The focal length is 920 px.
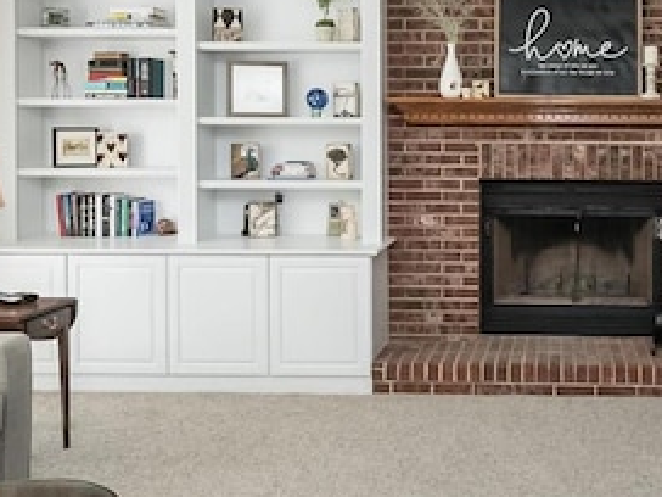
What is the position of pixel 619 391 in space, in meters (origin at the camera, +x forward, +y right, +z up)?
(4.52, 1.44, -0.72)

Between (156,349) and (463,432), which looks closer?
(463,432)

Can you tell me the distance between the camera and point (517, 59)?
4959mm

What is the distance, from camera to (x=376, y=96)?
4.90 m

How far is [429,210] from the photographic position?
522cm

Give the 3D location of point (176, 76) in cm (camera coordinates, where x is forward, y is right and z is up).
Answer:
(511, -83, 94)

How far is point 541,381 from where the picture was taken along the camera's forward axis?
4.60 metres

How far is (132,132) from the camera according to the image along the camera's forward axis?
5.45 m

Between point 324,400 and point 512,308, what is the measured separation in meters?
1.24

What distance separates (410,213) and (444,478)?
196cm

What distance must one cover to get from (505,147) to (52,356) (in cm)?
265

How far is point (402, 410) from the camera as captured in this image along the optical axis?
4481mm

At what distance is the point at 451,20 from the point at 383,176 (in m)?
0.95

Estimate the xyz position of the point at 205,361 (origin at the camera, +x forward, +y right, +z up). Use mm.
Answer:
(4921, -616, -564)

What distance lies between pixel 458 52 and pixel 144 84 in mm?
1743

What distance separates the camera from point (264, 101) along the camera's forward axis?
204 inches

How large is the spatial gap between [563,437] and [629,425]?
14.1 inches

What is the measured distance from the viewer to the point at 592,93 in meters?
4.90

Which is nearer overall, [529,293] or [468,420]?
[468,420]

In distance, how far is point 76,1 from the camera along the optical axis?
545 cm

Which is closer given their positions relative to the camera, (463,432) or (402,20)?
(463,432)
